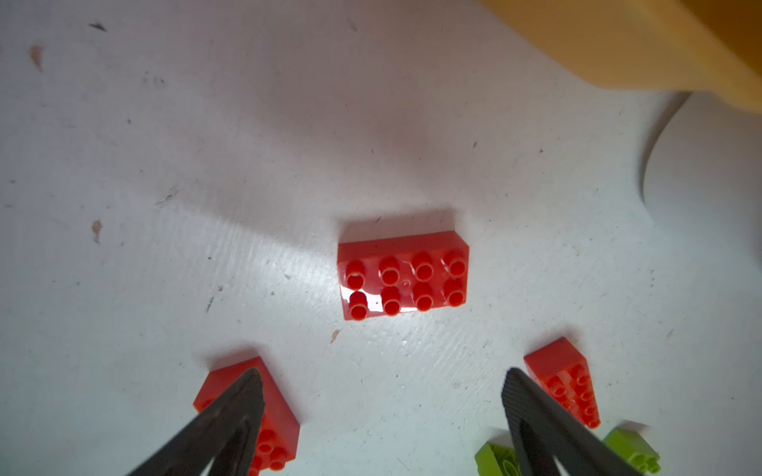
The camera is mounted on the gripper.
the red lego at [406, 273] forward distance from tips along the approach axis:
4.6 cm
gripper-frame in-plane end effector move to the red lego at [406, 273]:
1.2 cm right, 1.4 cm up
